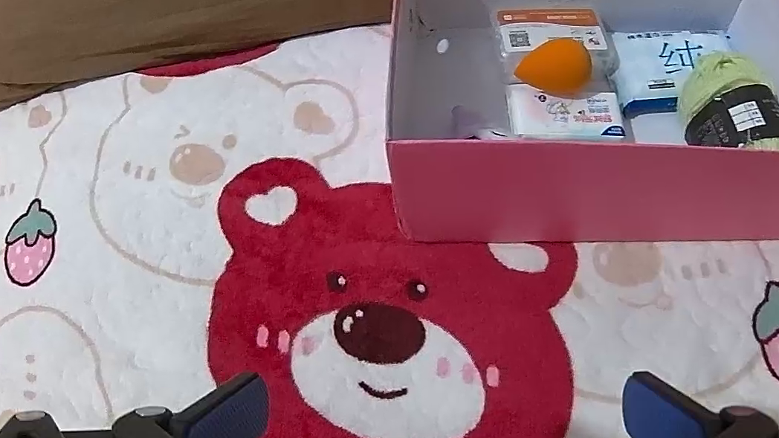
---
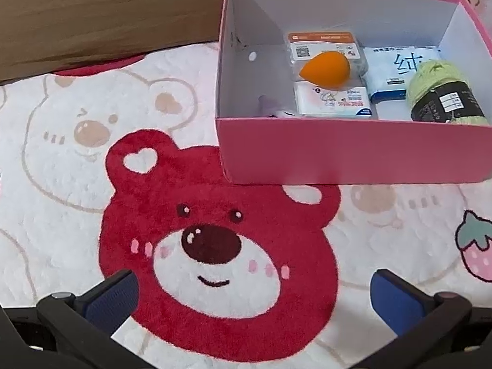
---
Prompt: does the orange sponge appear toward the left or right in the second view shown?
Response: Right.

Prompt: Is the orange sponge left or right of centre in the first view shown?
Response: Right.

